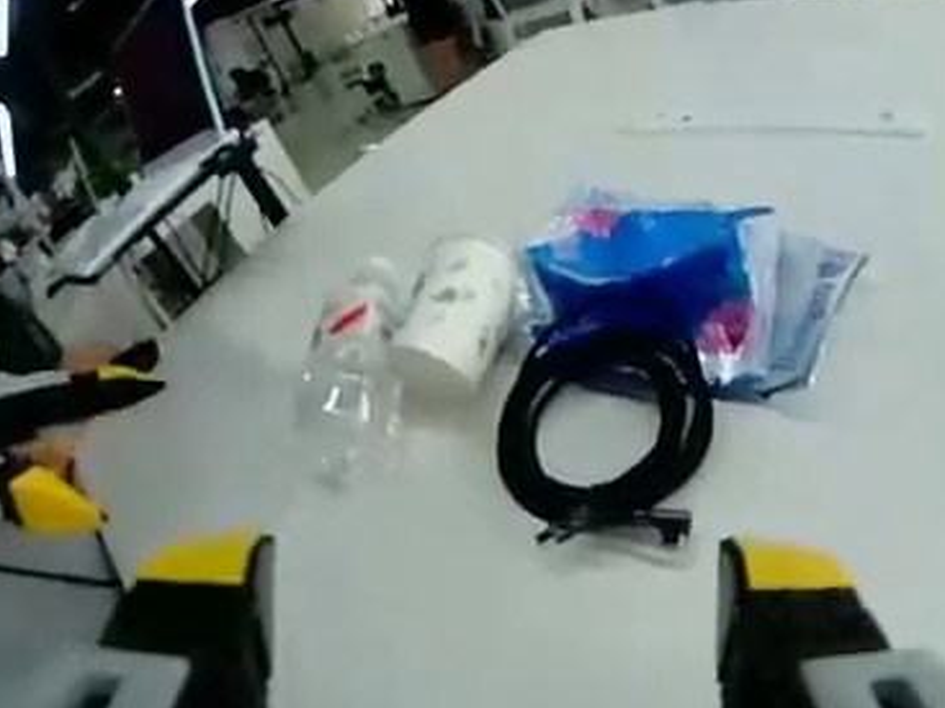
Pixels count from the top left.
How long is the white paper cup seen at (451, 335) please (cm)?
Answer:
Looks like 9.3 cm.
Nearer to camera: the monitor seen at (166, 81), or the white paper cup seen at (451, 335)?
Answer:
The white paper cup, it seems.
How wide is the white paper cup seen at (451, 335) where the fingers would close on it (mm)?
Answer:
That'd be about 52 mm.
